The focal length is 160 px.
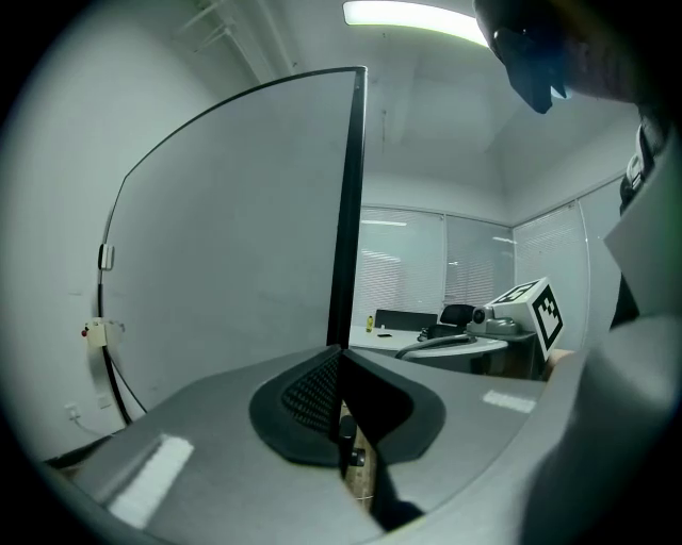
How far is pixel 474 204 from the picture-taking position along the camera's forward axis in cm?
192.2

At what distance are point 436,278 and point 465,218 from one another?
1.011 m

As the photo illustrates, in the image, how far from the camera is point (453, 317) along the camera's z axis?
119.3 centimetres

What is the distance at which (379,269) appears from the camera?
2061mm

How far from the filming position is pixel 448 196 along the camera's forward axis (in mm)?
1987

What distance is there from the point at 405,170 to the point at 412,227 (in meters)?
0.916

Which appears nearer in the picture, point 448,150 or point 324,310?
point 324,310

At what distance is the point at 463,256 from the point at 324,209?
96.80 inches

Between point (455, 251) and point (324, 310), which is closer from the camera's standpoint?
point (324, 310)

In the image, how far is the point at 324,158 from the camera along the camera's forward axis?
0.166 metres

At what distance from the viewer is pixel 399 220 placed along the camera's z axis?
2.069 metres

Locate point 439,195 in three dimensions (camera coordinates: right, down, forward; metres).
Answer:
(1.438, -1.102, 2.006)

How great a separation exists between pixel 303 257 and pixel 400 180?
2.514 metres

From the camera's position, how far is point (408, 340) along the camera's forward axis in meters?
1.597

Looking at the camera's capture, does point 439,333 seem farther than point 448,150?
No

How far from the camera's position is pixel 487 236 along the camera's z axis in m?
1.880

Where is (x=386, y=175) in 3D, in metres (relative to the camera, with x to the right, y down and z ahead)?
(0.673, -1.421, 2.133)

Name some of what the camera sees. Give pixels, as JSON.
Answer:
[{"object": "whiteboard", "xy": [236, 235]}]
